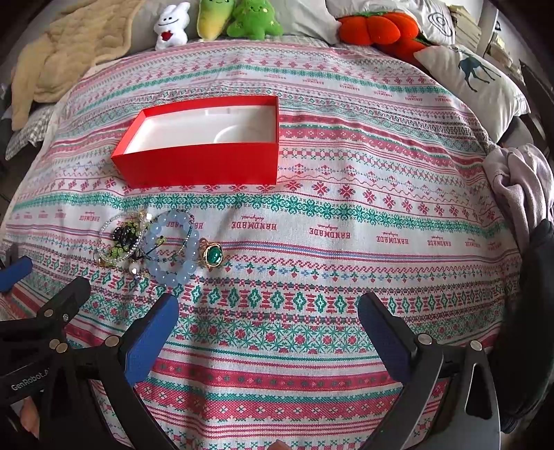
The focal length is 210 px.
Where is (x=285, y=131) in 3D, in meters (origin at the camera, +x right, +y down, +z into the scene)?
(0.020, -0.138, 0.265)

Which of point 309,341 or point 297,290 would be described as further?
point 297,290

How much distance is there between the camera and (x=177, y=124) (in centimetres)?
22.0

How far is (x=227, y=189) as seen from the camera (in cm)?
21.9

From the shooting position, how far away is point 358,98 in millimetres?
314

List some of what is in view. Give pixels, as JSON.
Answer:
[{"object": "blue bead bracelet", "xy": [173, 248]}, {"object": "green ring", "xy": [212, 254]}]

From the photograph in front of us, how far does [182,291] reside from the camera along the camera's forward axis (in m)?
0.169

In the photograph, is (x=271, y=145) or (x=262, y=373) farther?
(x=271, y=145)

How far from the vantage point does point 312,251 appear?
0.623ft

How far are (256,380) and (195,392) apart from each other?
2.04 inches

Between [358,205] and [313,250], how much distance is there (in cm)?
7.2

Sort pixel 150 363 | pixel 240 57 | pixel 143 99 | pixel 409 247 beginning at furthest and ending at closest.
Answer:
pixel 240 57 → pixel 143 99 → pixel 409 247 → pixel 150 363

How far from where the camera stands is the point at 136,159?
0.179 meters

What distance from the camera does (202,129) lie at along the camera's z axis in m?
0.216

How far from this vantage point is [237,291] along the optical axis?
0.171 m

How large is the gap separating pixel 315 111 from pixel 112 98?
462 mm

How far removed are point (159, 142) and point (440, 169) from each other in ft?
1.318

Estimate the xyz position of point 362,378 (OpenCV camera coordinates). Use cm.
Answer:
(7.6, 12.0, 13.4)
